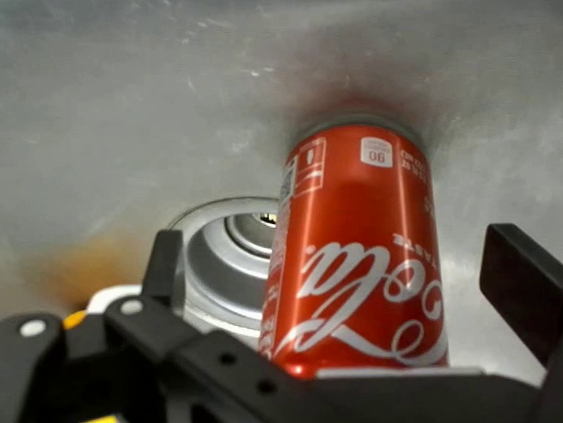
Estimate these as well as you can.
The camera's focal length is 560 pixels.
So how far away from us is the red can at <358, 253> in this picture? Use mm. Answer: 169 mm
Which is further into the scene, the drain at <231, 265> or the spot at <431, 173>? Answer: The drain at <231, 265>
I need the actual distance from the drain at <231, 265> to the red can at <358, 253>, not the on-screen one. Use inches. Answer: 6.7 in
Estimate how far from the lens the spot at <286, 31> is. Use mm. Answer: 183 mm
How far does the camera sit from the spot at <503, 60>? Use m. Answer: 0.186 m
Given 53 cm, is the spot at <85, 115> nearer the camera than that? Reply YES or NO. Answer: YES
